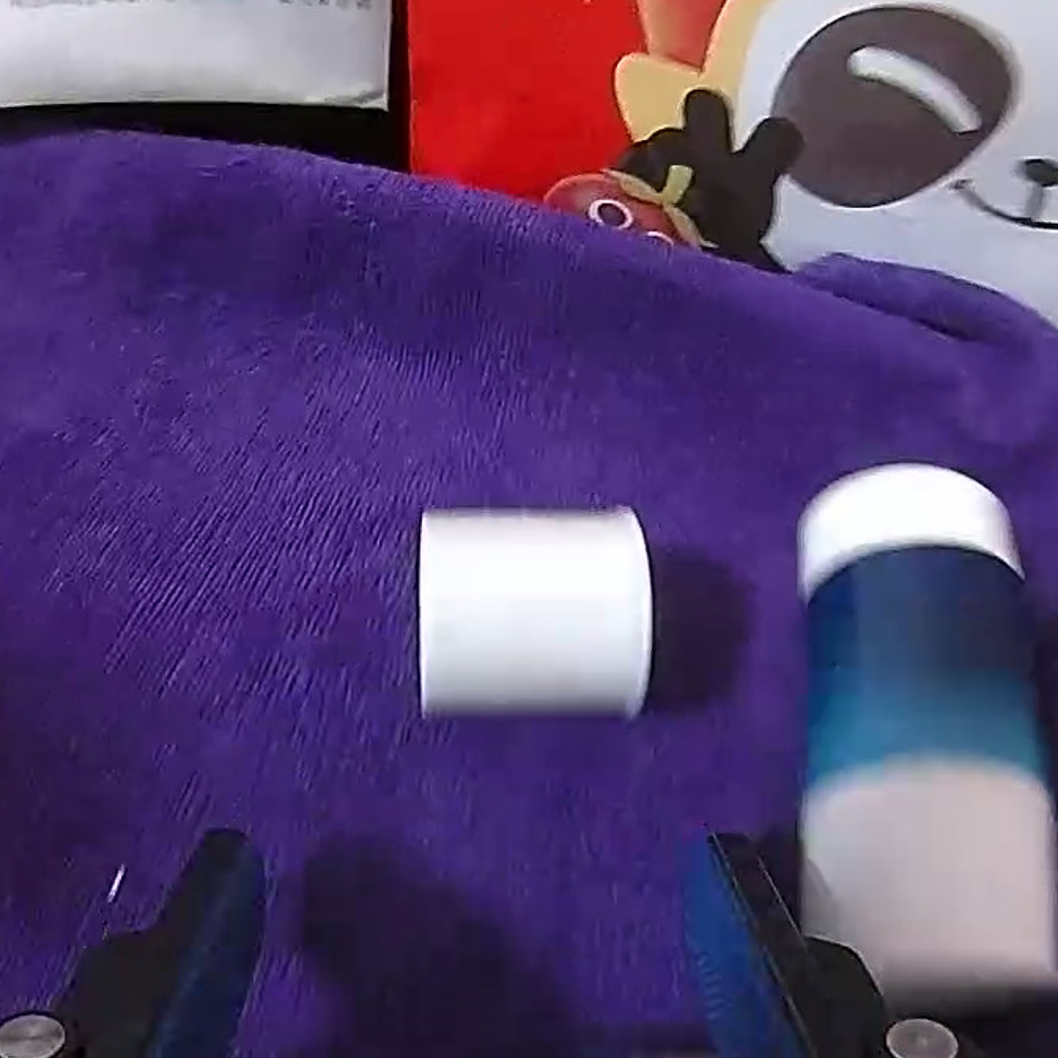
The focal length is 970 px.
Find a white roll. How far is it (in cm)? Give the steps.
Location: (537, 605)
Edges: (419, 612), (652, 612)
Apparent span = 652 - 419 = 233 px
Physical span ≈ 3.1 cm
Depth = focal length * physical span / apparent span = 970 * 3.1 / 233 = 12.9 cm
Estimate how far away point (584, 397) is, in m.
0.170
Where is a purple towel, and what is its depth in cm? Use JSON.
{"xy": [92, 597], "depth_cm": 15.6}
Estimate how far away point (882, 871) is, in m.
0.105
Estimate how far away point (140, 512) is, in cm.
16.5
